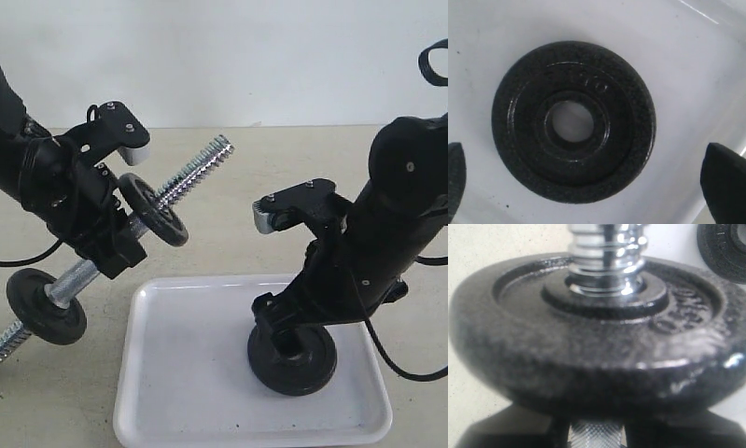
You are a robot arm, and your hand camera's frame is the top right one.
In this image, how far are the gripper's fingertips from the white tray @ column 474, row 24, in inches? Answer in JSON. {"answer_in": 4.4}
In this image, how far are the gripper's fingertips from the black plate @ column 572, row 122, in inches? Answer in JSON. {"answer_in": 2.0}
